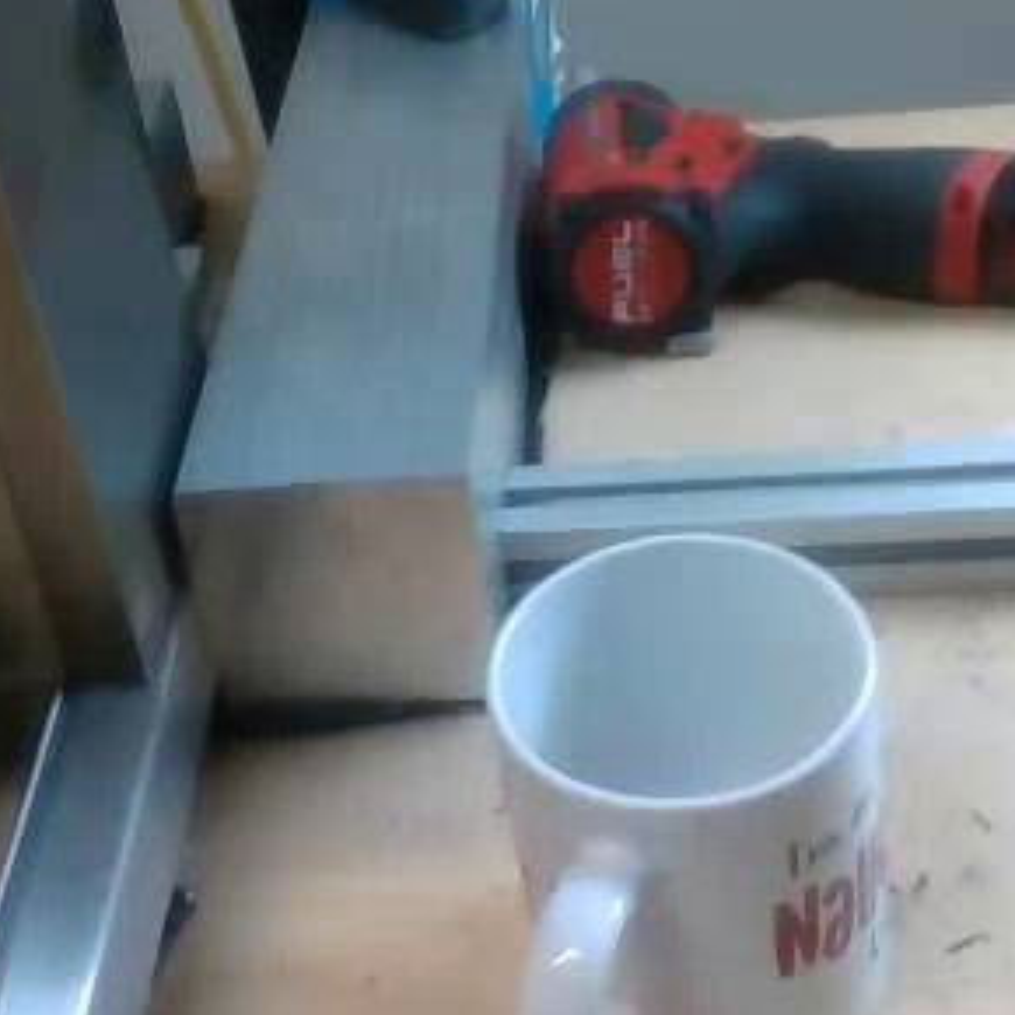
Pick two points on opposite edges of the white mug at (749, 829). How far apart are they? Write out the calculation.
True size ~ 7.4 cm
Edge pixels: (520, 848), (880, 819)
Size in pixels = sqrt((880 - 520)**2 + (848 - 819)**2) = 361 px
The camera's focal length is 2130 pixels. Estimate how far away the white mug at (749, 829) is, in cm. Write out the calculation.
Distance = focal length * true size / size in pixels = 2130 * 7.4 / 361 = 43.7 cm
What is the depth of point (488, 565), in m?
0.552
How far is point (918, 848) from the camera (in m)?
0.512
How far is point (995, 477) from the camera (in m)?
0.580
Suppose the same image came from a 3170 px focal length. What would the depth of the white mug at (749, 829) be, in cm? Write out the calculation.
Distance = focal length * true size / size in pixels = 3170 * 7.4 / 361 = 65.0 cm
